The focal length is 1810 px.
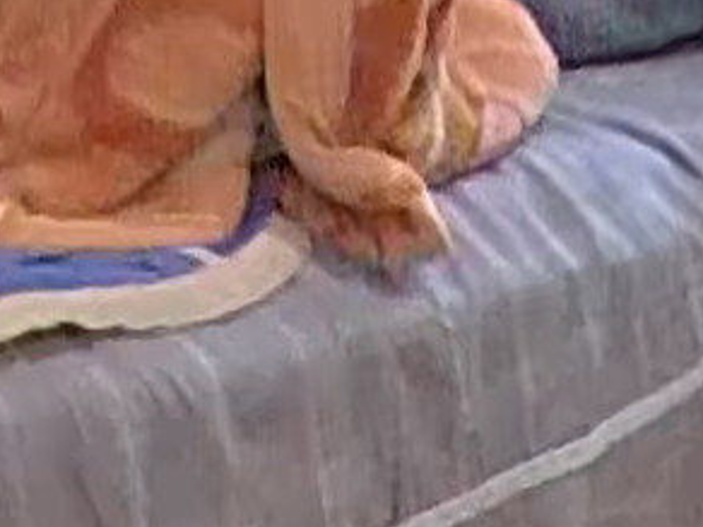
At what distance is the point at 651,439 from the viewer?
0.96 m

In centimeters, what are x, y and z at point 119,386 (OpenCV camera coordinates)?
(-8.9, 4.7, 68.6)

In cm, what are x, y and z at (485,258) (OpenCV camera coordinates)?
(6.3, -0.2, 88.1)

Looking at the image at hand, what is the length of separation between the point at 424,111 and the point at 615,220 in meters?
0.16

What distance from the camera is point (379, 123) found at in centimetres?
82.9

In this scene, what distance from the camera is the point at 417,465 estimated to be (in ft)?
2.69

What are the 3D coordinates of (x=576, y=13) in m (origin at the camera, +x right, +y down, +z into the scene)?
(0.142, -0.160, 1.186)

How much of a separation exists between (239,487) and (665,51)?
62.6 cm

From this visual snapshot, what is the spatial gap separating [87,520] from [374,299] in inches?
8.15

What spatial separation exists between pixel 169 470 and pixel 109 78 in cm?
19.0

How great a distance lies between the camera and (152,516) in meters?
0.69

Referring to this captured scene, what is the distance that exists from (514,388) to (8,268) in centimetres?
27.0

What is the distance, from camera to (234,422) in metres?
0.73

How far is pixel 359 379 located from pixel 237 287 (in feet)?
0.24

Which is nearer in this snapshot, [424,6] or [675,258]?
[424,6]

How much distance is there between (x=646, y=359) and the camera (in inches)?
37.21

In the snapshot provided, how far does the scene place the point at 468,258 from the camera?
85.6 cm

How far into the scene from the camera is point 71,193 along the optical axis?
0.80 metres

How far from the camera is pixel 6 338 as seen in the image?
66.1 centimetres
